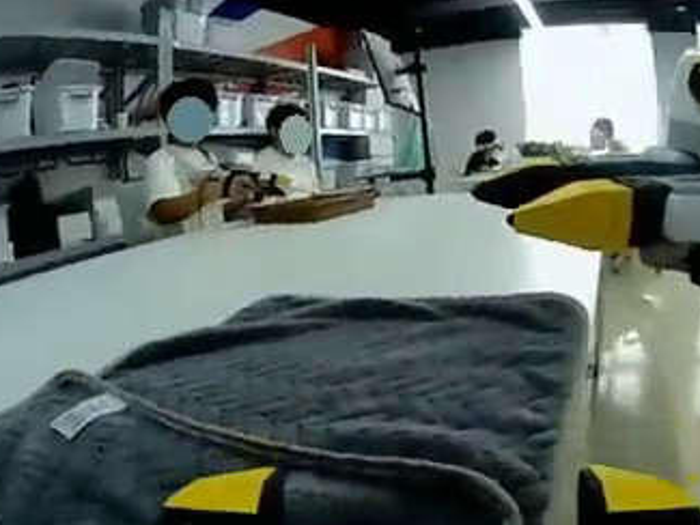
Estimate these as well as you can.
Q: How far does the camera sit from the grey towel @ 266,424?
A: 24.6 centimetres
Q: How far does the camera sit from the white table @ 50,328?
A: 47.6 centimetres
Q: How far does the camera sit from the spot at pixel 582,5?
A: 423.1 centimetres
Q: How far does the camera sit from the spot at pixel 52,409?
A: 25.9 centimetres
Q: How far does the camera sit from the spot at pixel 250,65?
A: 326.5 centimetres
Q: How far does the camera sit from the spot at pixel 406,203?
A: 158.2 centimetres
